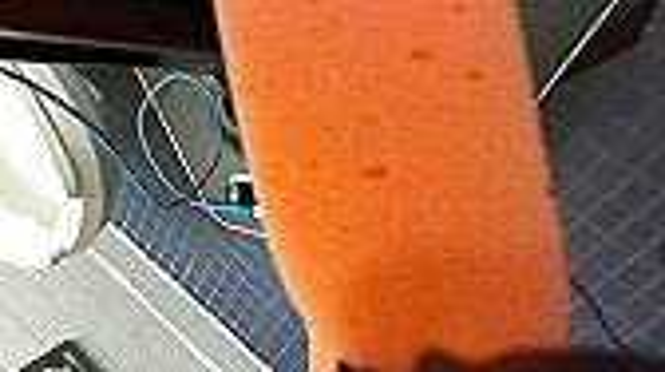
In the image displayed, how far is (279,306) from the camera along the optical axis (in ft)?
3.145

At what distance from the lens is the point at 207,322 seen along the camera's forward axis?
107.4cm

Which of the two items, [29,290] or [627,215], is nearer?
[627,215]

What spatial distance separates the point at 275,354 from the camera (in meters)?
1.020

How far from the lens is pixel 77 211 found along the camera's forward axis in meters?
0.507

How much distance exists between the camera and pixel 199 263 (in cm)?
103.1

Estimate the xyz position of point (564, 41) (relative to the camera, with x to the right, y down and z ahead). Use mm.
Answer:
(211, -129, 301)

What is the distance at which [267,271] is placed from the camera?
3.066 feet

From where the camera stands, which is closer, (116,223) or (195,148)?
(195,148)

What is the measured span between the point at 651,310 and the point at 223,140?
0.758 metres

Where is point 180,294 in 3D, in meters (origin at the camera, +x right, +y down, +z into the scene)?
(-0.457, 0.338, 1.102)

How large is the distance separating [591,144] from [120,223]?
4.105 ft

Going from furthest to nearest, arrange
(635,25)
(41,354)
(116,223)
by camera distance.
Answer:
(116,223) → (41,354) → (635,25)

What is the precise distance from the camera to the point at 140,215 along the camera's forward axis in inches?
42.31

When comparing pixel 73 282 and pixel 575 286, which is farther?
pixel 73 282

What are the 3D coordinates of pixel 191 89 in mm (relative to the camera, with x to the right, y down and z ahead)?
(-181, -138, 476)

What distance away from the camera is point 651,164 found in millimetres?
527

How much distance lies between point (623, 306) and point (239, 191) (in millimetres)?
686

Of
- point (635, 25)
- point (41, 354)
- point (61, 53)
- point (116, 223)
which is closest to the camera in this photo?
point (61, 53)

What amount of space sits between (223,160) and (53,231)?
0.325 metres

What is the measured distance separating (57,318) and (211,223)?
1.528 feet

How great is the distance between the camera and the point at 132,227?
110.8 centimetres

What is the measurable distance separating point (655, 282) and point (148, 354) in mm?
1137
